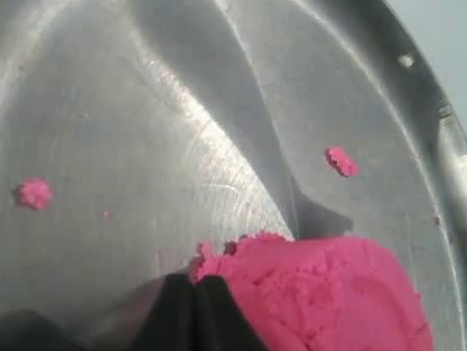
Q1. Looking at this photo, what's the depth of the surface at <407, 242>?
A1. 234 millimetres

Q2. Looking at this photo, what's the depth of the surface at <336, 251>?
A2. 150 millimetres

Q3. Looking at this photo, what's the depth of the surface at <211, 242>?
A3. 157 millimetres

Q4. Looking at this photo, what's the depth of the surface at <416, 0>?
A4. 332 millimetres

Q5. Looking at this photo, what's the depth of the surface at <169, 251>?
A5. 147 millimetres

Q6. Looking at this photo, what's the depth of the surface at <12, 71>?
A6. 127 millimetres

